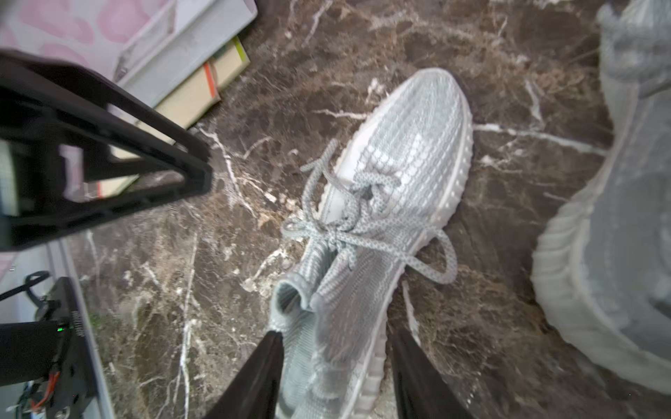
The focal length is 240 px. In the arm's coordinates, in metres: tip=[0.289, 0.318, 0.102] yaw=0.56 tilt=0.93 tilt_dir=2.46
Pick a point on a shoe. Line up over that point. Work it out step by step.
Shoe: at (395, 186)
Where the gripper would land: (363, 336)
Gap right in the image ~ 0.025 m
Gap up in the image ~ 0.083 m
Image right, in the arm's axes = (cos(yaw), sin(yaw)) = (cos(0.56), sin(0.56)) = (0.847, 0.531)
Image up, in the arm's axes = (-sin(yaw), cos(yaw)) = (-0.531, 0.847)
Move = gap right * image right + gap up * image up = 0.025 * (0.847, 0.531) + 0.083 * (-0.531, 0.847) = (-0.023, 0.084) m
Target = tip + move = (0.289, 0.318) + (-0.023, 0.084) = (0.266, 0.402) m
Length of the move = sqrt((-0.023)**2 + 0.084**2) = 0.087 m
Lined up to begin with (within 0.02 m)? 0.087 >= 0.02, so no
